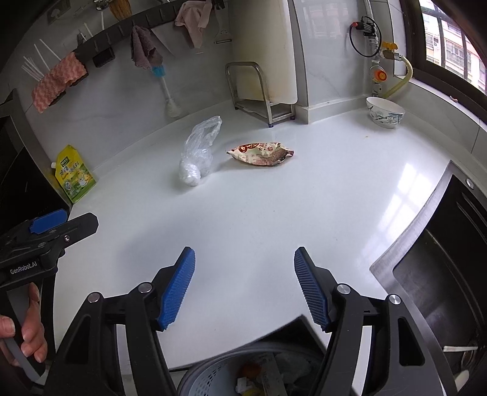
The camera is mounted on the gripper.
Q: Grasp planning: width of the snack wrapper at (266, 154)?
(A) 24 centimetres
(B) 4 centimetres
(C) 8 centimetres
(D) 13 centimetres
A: B
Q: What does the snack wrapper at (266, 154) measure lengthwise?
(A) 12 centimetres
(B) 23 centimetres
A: A
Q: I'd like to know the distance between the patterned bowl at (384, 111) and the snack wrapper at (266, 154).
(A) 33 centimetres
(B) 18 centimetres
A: A
